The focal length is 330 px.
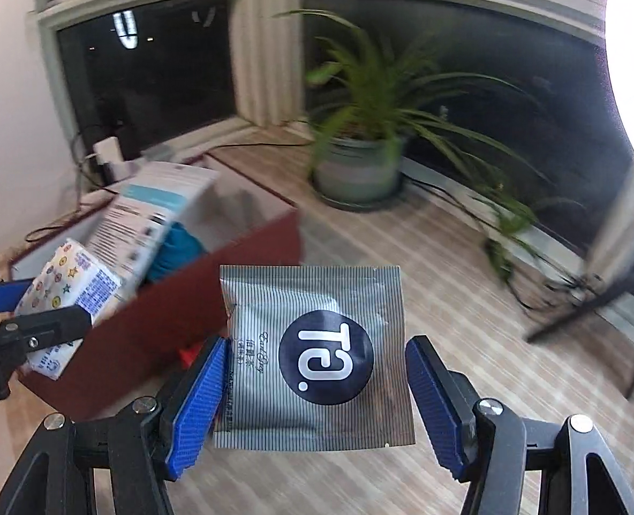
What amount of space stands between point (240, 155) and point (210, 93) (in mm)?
178

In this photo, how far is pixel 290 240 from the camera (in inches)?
13.01

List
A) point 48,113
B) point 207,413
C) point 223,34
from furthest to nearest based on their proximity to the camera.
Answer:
point 223,34 → point 48,113 → point 207,413

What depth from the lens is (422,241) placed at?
0.43 metres

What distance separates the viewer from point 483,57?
344 mm

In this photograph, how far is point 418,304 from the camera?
1.161 ft

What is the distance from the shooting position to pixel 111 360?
0.23 m

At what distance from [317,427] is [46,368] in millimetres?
144

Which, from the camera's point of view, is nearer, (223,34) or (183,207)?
(183,207)

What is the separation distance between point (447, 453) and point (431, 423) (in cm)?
1.6

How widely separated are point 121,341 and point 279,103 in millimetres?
597

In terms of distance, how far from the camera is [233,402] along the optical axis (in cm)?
10.7

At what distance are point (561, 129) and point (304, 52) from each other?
1.685ft

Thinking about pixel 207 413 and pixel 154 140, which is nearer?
pixel 207 413

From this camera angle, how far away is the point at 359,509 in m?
0.20

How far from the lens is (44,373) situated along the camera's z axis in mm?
123

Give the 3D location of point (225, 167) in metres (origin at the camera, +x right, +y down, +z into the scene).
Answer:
(-0.111, -0.109, 0.382)

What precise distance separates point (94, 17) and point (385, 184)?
1.904 ft

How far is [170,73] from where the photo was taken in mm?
535

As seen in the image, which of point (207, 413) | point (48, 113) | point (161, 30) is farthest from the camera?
point (161, 30)

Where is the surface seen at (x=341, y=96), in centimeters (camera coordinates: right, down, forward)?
(4.9, -31.5, 59.2)

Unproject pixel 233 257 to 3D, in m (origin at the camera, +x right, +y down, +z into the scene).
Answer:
(-0.073, 0.000, 0.284)

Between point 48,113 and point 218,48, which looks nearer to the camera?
point 48,113
